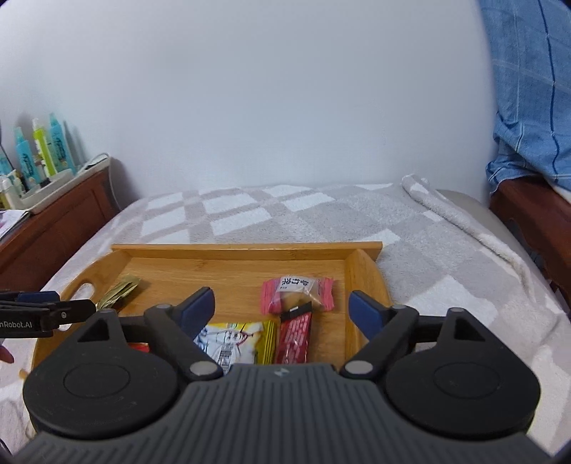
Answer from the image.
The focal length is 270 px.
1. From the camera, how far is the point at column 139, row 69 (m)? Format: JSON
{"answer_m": 0.488}
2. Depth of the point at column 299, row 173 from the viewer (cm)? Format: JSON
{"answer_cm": 57.4}
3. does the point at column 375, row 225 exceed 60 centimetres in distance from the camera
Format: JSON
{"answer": false}
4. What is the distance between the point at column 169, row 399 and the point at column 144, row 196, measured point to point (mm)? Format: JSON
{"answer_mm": 759}
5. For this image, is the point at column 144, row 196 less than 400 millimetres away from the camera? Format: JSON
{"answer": false}
